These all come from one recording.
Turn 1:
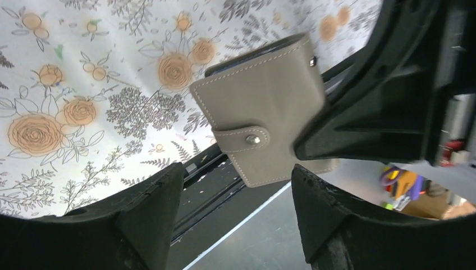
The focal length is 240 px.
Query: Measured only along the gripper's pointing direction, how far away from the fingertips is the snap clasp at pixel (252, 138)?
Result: 2.8 cm.
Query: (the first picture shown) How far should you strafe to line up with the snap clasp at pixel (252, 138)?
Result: 1.1 cm to the right.
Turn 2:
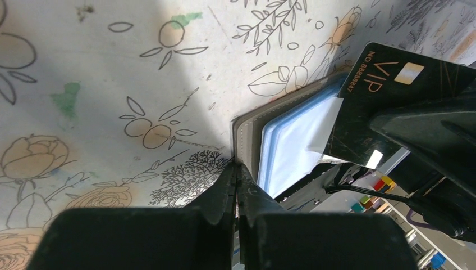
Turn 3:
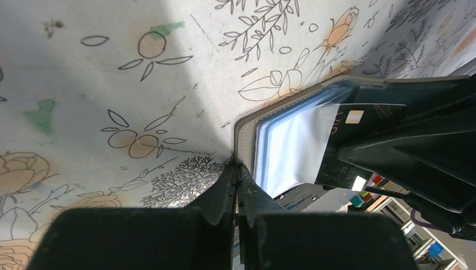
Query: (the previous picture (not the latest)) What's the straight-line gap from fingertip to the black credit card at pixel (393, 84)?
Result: 10.0 cm.
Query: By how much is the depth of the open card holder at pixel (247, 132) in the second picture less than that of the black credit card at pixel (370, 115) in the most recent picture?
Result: 2.2 cm.
